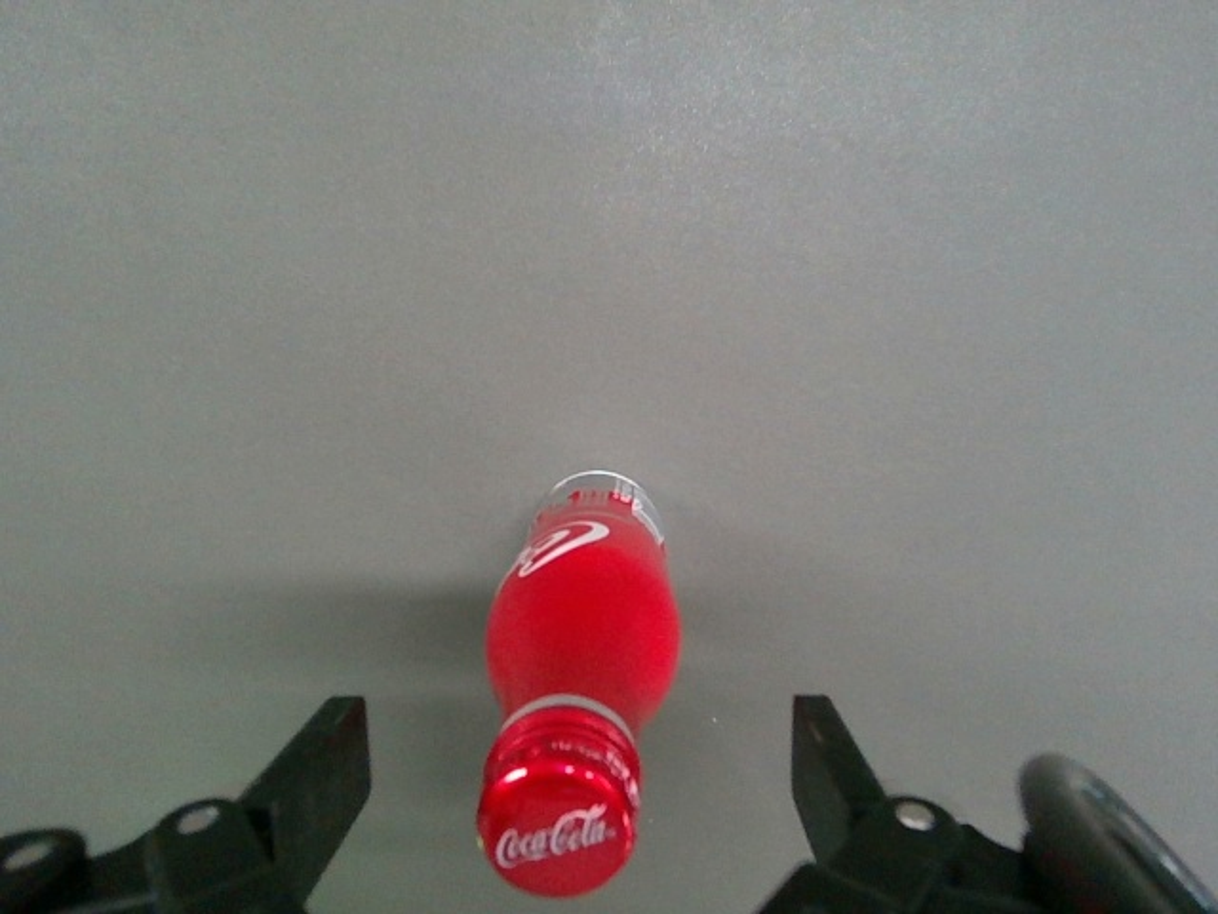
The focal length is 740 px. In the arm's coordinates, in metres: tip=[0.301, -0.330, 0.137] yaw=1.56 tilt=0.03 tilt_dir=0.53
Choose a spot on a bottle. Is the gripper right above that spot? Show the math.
Bottle: at (581, 638)
Spot straight below the gripper: (571, 710)
Gap right in the image: about 0.003 m
Gap up in the image: about 0.017 m
Image right, in the arm's axes = (cos(yaw), sin(yaw)) = (cos(1.56), sin(1.56)) = (0.011, 1.000)
Image up, in the arm's axes = (-sin(yaw), cos(yaw)) = (-1.000, 0.011)
Move = gap right * image right + gap up * image up = 0.003 * (0.011, 1.000) + 0.017 * (-1.000, 0.011) = (-0.017, 0.003) m
Target = tip + move = (0.301, -0.330) + (-0.017, 0.003) = (0.284, -0.327) m
Length of the move = sqrt((-0.017)^2 + 0.003^2) = 0.017 m
Lined up (within 0.02 m)? 0.017 < 0.02, so yes
